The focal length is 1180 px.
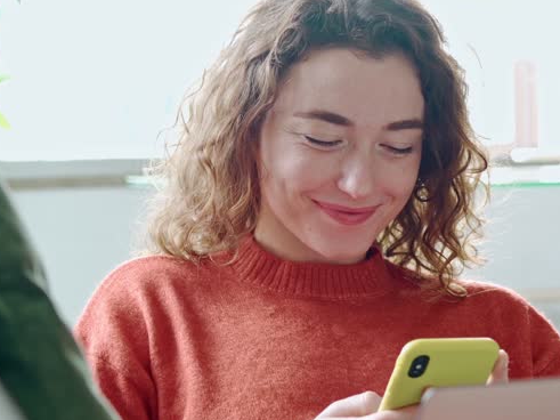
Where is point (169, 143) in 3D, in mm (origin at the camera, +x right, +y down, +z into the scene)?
(-150, -91, 1611)

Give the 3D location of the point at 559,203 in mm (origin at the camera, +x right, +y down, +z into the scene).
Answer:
(821, -19, 3449)

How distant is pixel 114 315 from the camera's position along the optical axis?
1.32 metres

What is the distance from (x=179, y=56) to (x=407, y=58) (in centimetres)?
210

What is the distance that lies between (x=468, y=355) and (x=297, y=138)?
43 cm

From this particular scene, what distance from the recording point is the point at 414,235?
1.47 metres

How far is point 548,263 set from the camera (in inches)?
136

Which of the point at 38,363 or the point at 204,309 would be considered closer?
the point at 38,363

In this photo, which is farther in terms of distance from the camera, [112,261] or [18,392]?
[112,261]

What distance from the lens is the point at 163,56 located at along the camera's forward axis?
3385 mm

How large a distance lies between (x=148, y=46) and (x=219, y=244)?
6.74 ft

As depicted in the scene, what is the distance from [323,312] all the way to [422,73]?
0.30 meters

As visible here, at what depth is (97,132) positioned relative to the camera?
3393 millimetres

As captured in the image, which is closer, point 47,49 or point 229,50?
point 229,50

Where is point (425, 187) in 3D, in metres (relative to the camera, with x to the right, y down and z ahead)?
(0.18, -0.03, 1.46)

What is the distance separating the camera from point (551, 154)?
2.47 metres

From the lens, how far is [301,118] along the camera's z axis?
133 cm

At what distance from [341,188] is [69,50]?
2.18 m

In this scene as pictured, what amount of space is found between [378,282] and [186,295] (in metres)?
0.22

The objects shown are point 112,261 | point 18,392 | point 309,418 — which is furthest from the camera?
point 112,261

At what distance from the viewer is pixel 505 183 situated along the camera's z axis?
208cm

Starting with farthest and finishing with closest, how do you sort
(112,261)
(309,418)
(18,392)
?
(112,261) > (309,418) > (18,392)

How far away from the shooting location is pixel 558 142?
10.1ft
